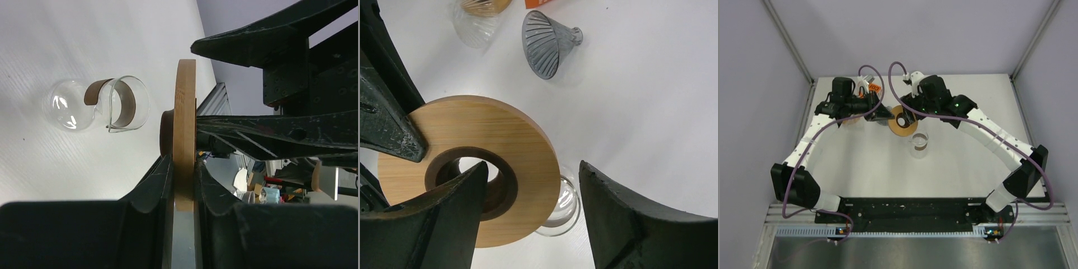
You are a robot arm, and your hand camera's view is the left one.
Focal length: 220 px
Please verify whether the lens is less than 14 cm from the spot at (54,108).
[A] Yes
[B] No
B
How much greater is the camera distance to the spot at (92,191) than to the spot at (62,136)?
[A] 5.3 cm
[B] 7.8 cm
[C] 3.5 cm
A
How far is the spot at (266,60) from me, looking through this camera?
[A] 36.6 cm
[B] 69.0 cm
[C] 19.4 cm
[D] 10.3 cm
C
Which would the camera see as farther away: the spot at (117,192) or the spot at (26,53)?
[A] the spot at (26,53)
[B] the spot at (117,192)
B
